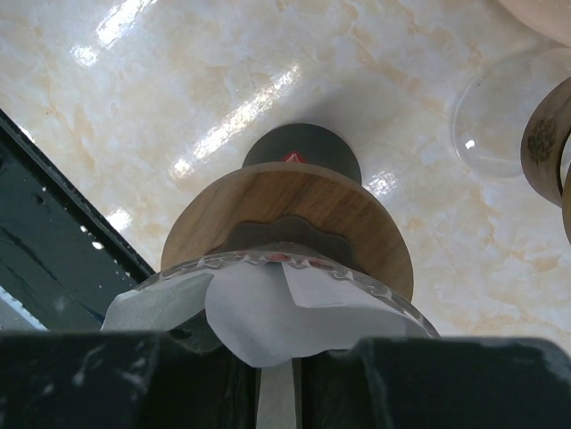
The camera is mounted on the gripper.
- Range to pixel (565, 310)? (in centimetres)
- Approx. 29.3 centimetres
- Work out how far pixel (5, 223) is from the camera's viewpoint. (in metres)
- Approx. 0.303 metres
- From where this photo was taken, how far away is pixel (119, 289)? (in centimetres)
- Approx. 32.2 centimetres
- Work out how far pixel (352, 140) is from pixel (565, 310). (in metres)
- Approx. 0.234 metres
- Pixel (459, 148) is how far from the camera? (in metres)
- Approx. 0.250 metres
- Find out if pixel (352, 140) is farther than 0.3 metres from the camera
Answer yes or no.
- No
